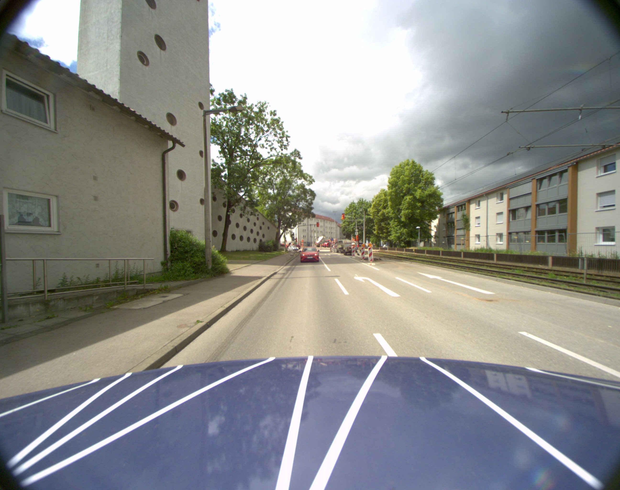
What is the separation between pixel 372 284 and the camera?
362 inches

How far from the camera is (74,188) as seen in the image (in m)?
6.31

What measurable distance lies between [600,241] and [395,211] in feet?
90.5

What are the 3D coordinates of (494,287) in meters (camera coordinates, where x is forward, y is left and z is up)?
(7.57, -6.36, -1.41)

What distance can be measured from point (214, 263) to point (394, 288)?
26.7ft

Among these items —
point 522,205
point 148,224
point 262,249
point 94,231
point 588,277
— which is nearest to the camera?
point 94,231

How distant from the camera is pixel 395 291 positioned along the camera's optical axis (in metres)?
7.54

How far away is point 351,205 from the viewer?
217ft

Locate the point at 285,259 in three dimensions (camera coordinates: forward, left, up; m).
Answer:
(23.77, 2.79, -1.30)

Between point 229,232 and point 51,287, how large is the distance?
28.0 m

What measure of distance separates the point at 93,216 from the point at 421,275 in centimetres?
1334

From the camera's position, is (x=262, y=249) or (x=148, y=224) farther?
(x=262, y=249)

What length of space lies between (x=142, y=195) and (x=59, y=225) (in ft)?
9.40

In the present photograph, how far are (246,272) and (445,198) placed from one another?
3837cm

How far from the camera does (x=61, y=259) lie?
6.02 metres

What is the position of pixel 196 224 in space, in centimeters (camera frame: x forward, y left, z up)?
(2174, 1148, 225)

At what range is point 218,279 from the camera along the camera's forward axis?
1010 cm

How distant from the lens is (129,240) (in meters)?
7.93

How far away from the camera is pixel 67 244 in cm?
616

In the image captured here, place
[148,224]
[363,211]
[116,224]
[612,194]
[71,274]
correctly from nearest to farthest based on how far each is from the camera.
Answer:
[71,274]
[116,224]
[148,224]
[612,194]
[363,211]

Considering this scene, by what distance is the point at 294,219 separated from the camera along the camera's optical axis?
43521 mm

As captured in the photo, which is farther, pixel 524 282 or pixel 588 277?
pixel 588 277
